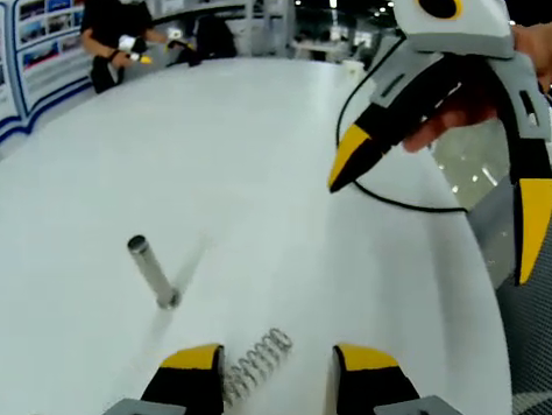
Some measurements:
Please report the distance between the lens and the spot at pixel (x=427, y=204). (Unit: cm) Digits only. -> 24.1
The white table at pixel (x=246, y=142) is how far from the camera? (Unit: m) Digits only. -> 0.331
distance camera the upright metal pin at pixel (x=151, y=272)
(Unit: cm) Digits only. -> 12.0
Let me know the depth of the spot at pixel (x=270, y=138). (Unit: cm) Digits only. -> 34.5
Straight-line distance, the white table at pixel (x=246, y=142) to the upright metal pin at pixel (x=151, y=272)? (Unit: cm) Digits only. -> 24.6
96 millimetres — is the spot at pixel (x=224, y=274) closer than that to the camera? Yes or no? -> No.
